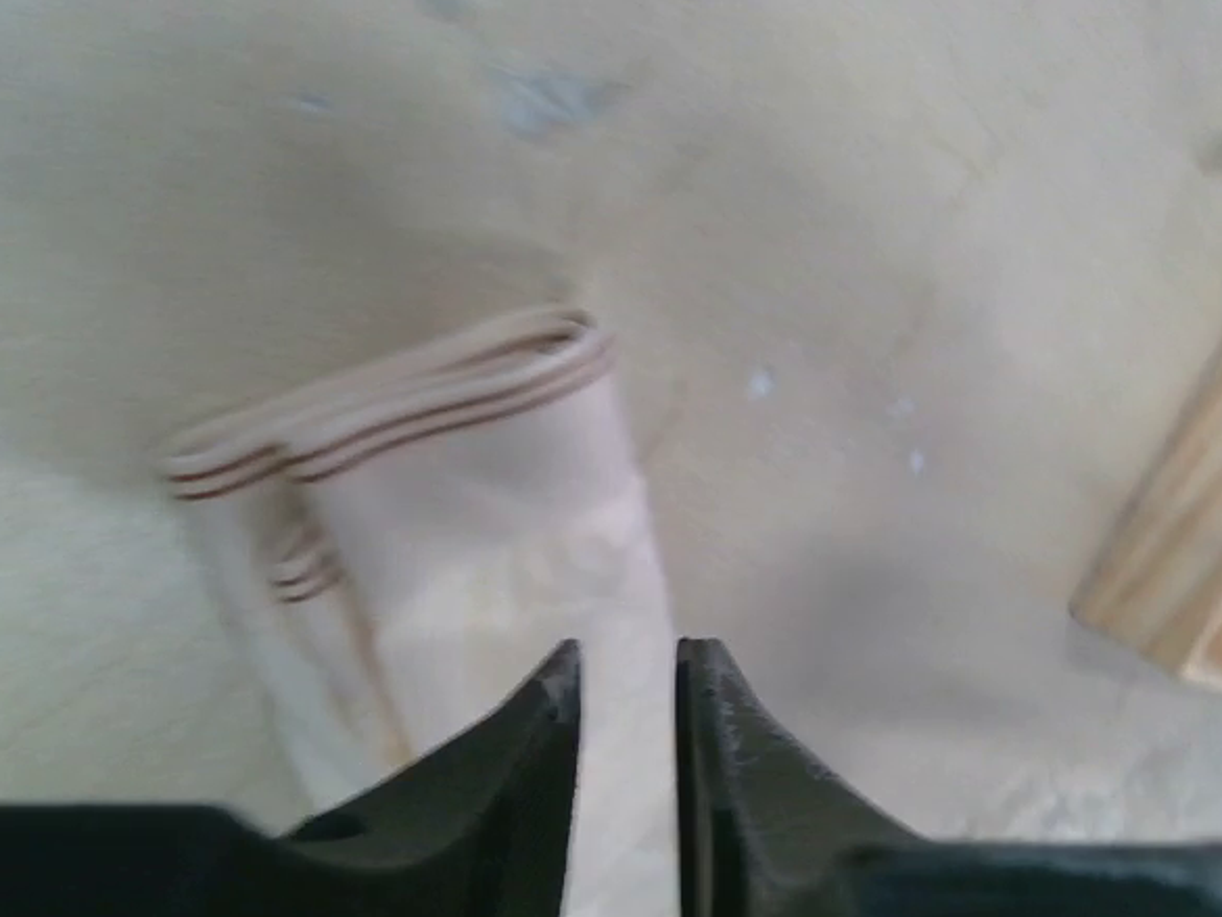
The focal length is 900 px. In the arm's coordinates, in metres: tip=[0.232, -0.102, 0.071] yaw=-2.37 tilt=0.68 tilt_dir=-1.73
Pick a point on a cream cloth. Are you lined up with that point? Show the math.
Cream cloth: at (412, 502)
Going straight down, the gripper lands at: (524, 540)
Gap right in the image ≈ -0.021 m
Gap up in the image ≈ 0.015 m
Image right, in the arm's axes = (cos(yaw), sin(yaw)) = (cos(-2.37), sin(-2.37)) = (-0.717, -0.697)
Image up, in the arm's axes = (-sin(yaw), cos(yaw)) = (0.697, -0.717)
Move = gap right × image right + gap up × image up = -0.021 × (-0.717, -0.697) + 0.015 × (0.697, -0.717) = (0.026, 0.004) m
New position = tip + move = (0.232, -0.102) + (0.026, 0.004) = (0.258, -0.098) m
Distance to move = √(0.026² + 0.004²) = 0.026 m
Lined up (within 0.02 m)? 0.026 ≥ 0.02, so no
